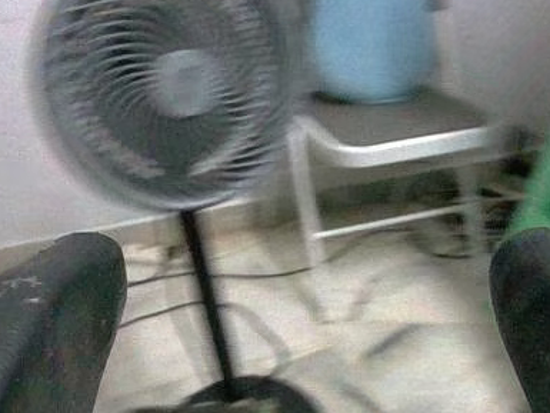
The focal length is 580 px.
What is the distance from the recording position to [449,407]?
1.010 metres

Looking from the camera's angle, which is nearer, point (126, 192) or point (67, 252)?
point (67, 252)

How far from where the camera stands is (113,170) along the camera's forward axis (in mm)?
556

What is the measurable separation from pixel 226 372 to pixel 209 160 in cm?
40.7

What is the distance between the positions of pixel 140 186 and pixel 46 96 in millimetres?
119

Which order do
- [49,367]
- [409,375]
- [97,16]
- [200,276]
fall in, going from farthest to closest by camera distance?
[409,375] → [200,276] → [97,16] → [49,367]

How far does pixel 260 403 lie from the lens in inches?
33.61

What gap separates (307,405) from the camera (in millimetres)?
996

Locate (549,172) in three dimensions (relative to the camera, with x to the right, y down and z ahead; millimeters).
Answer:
(497, -62, 1053)

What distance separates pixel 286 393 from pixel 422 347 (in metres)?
0.297

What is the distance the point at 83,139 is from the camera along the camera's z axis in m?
0.537

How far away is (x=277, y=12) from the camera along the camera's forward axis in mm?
566

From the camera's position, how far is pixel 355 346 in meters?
1.138

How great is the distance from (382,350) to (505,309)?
1.079 m

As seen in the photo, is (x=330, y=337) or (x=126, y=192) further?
(x=330, y=337)

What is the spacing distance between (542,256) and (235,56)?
515 mm

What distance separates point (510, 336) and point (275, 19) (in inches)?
20.42

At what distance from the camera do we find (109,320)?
9.3 centimetres

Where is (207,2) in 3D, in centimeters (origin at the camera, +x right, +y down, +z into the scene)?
(-6.3, -19.0, 55.0)

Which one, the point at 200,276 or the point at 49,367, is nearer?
the point at 49,367

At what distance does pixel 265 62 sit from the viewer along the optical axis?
0.584m

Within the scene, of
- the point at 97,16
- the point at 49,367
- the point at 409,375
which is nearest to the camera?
the point at 49,367

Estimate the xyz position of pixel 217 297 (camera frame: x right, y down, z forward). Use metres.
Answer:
(-0.081, 0.130, 0.821)
